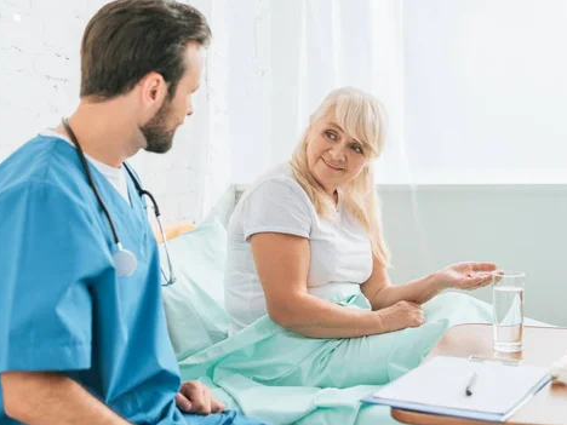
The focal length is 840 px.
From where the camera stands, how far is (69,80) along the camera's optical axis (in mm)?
2106

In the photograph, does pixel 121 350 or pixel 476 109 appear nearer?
pixel 121 350

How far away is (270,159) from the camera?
306 cm

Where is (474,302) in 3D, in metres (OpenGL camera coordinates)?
(0.49, -0.23, -2.13)

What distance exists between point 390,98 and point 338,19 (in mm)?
333

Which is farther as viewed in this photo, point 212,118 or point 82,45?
point 212,118

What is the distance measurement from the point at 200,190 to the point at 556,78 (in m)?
1.22

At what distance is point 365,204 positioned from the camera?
2167mm

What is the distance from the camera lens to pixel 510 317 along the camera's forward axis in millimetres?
1402

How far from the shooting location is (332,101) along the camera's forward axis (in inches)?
80.9

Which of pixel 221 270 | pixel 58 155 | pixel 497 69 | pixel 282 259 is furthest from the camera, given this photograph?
pixel 497 69

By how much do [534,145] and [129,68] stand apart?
1.85 metres

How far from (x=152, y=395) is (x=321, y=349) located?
697 millimetres

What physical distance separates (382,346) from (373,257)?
0.40 m

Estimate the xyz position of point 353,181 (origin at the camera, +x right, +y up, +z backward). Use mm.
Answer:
(180, 81, -2168)

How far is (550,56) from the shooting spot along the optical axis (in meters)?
2.65

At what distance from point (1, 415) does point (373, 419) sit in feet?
2.56

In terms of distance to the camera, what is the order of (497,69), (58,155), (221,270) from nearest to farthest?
(58,155) → (221,270) → (497,69)

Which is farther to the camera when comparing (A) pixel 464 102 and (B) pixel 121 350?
(A) pixel 464 102

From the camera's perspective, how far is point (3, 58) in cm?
186

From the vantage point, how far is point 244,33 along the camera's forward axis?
303 centimetres

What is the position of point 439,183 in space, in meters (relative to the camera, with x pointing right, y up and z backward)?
(0.52, 0.10, -2.78)

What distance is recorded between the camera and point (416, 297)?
2.06 metres
